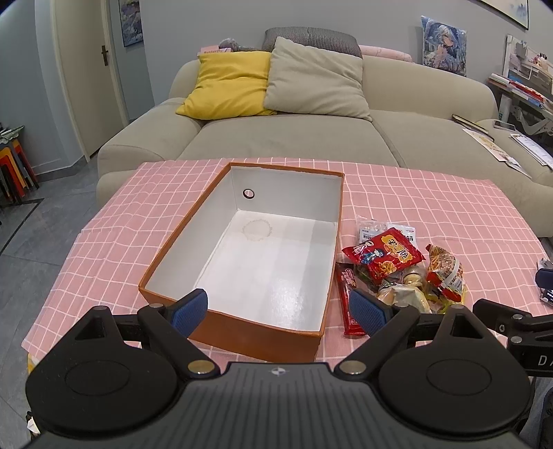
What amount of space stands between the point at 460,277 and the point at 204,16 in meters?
1.60

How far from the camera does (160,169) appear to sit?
2.278 ft

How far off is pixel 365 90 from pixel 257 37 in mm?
657

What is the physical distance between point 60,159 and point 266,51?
6.401ft

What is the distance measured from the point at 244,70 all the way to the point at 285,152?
55.5cm

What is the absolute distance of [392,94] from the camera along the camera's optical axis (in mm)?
1075

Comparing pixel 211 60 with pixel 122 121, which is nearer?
pixel 211 60

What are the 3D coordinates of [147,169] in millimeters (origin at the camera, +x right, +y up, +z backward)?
(-396, 187, -701)

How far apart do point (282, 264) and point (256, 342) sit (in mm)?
179

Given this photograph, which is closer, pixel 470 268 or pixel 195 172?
pixel 470 268

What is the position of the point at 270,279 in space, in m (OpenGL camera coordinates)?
(-0.011, -0.077, -0.403)

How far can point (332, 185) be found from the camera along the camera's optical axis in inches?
17.15

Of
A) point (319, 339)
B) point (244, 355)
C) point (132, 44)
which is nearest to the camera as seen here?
point (319, 339)

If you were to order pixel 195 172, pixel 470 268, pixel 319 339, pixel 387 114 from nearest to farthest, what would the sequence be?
pixel 319 339
pixel 470 268
pixel 195 172
pixel 387 114

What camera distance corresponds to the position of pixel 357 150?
74.4 centimetres

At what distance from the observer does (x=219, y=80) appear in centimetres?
97.7

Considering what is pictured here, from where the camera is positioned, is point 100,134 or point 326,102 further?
point 100,134

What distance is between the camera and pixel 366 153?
0.73 metres

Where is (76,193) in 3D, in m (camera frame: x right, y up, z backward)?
(-1.466, 0.275, -1.443)

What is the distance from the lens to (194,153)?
80.0cm

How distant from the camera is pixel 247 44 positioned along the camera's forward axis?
1.15 meters

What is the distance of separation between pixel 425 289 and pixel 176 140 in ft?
2.88

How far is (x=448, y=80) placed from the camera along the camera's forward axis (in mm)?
1024
